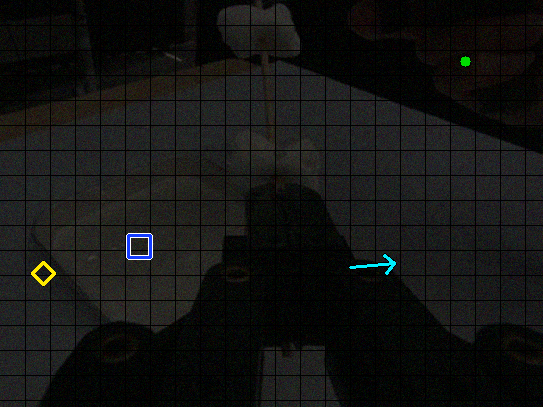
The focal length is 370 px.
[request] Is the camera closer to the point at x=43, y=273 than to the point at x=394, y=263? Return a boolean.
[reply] true
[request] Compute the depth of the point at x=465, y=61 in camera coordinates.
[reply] 0.179m
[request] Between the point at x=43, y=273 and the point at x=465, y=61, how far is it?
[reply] 0.266m
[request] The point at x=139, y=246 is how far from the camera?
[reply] 0.253m
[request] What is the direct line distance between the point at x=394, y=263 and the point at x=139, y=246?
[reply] 0.187m
